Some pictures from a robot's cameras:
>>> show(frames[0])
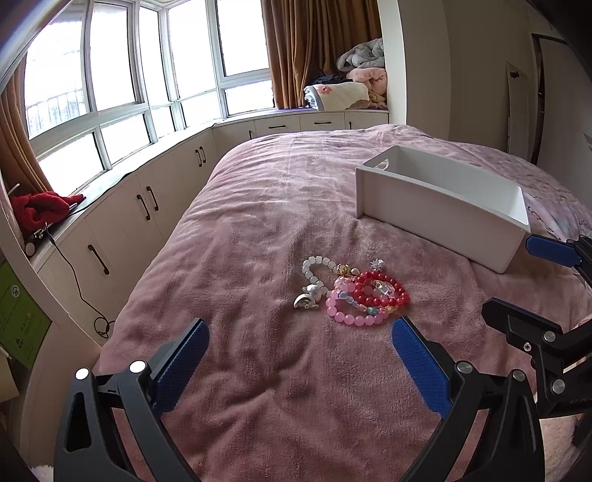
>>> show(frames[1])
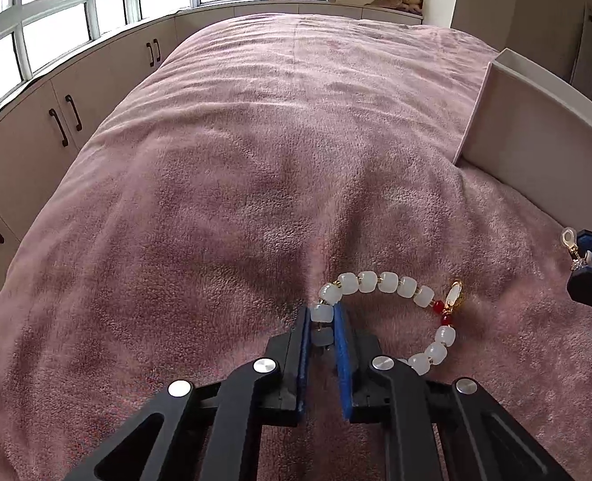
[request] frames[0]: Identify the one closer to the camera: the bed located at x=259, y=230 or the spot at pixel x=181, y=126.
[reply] Pretty sure it's the bed located at x=259, y=230.
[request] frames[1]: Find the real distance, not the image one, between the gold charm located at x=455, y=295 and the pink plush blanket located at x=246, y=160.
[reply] It's about 5.8 inches.
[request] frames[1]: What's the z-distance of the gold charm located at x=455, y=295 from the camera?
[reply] Depth: 4.8 inches.
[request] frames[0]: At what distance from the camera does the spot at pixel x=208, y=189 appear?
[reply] 21.9 inches, roughly.
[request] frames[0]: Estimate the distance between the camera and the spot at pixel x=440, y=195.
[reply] Roughly 10.4 inches from the viewpoint.
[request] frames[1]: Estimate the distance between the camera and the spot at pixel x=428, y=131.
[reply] Its depth is about 8.3 inches.
